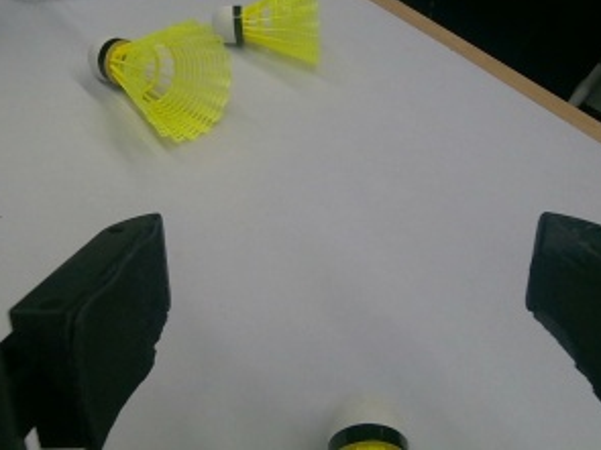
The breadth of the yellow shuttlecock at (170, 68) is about 5.9 centimetres.
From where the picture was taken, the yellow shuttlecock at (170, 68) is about 23.8 centimetres away.
